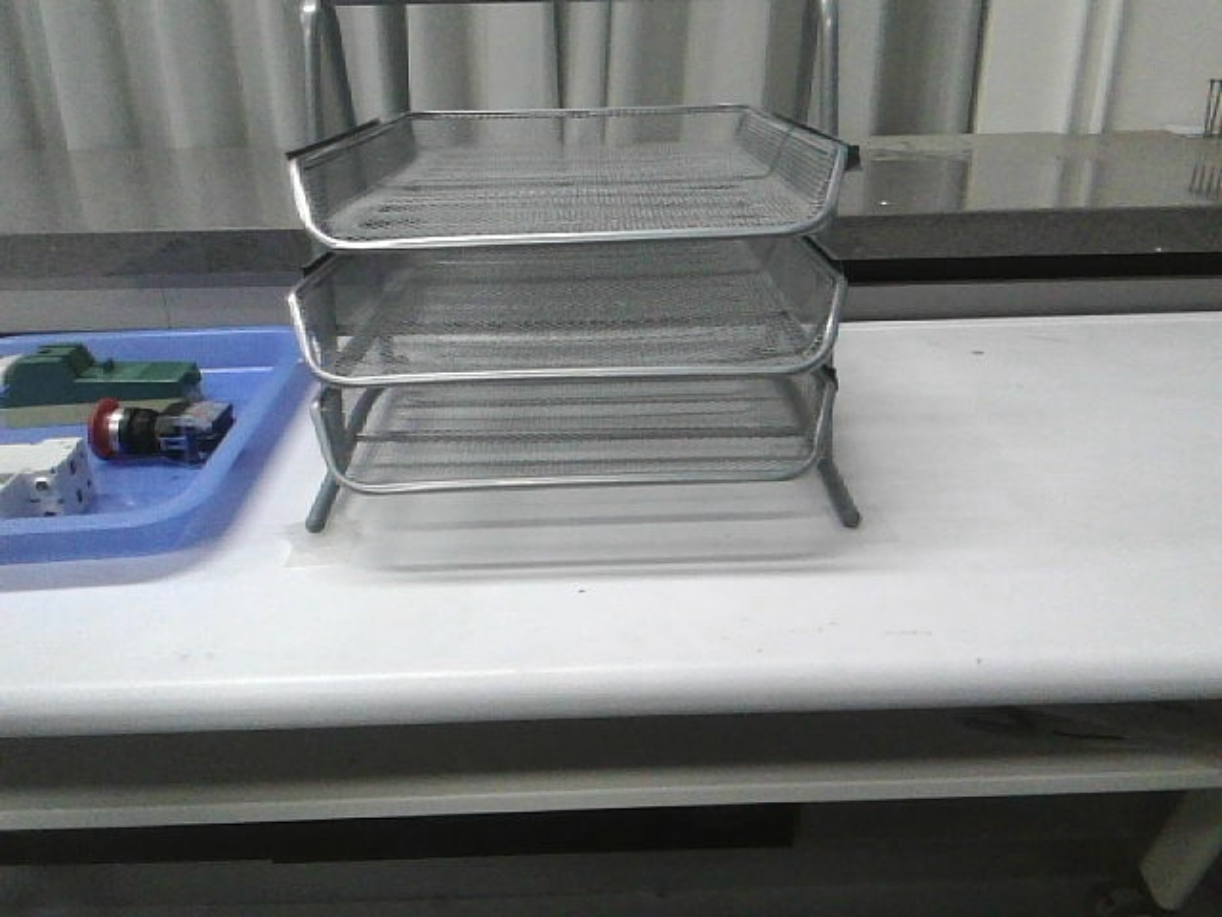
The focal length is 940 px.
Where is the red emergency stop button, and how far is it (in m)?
(180, 430), 0.570 m
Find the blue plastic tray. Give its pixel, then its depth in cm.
(146, 509), 53.6 cm
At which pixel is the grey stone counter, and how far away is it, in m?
(948, 197), 1.406 m
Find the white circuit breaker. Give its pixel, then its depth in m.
(52, 478), 0.494 m
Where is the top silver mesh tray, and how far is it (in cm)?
(550, 155), 71.5 cm
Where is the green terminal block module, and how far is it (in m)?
(60, 386), 0.625 m
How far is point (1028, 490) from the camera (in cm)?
53.4
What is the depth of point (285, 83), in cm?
133.7
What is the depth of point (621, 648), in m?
0.41
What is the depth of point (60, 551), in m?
0.47
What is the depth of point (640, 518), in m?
0.51
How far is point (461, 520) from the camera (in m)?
0.52
